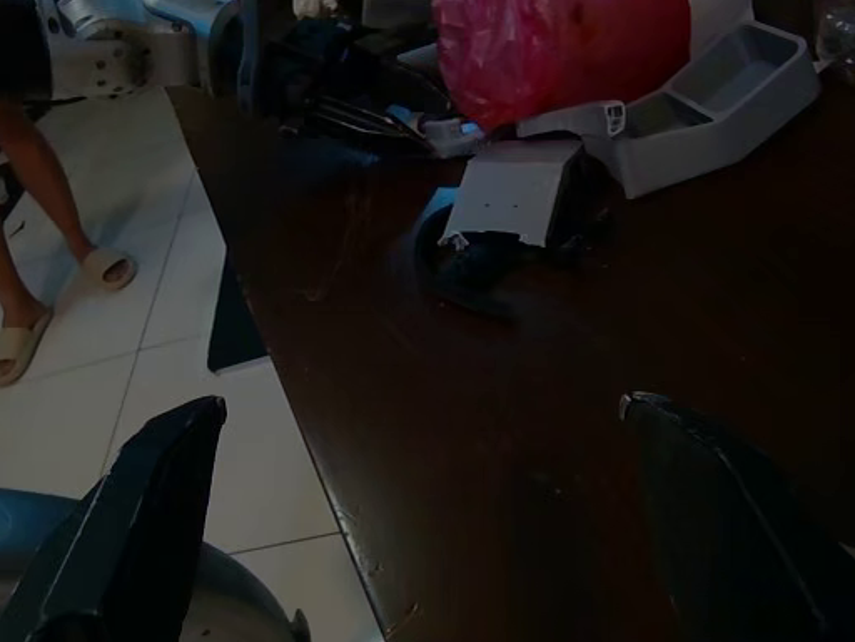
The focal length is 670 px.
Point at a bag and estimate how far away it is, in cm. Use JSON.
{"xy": [558, 17], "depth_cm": 32.2}
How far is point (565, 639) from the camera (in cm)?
18.8
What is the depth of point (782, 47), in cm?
30.5
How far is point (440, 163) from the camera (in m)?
0.402
